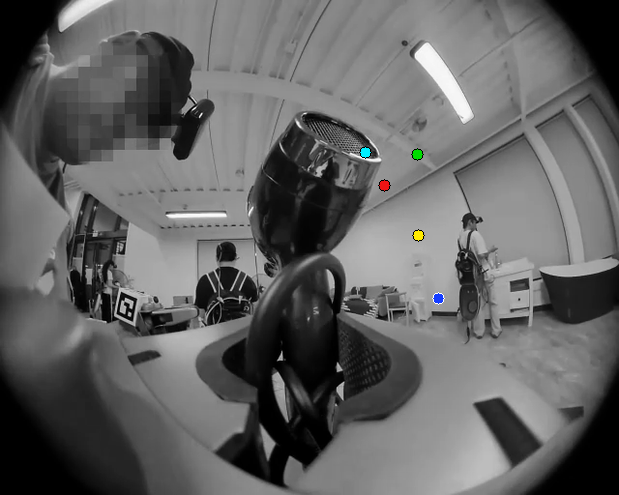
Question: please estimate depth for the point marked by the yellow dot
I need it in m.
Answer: 2.57

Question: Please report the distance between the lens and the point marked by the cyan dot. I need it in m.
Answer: 0.08

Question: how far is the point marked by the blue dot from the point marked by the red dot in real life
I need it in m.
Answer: 2.54

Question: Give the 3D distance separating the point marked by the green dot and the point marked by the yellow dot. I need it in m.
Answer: 1.58

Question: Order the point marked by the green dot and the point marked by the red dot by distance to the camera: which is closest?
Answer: point marked by the green dot

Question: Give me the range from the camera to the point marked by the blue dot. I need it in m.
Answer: 2.15

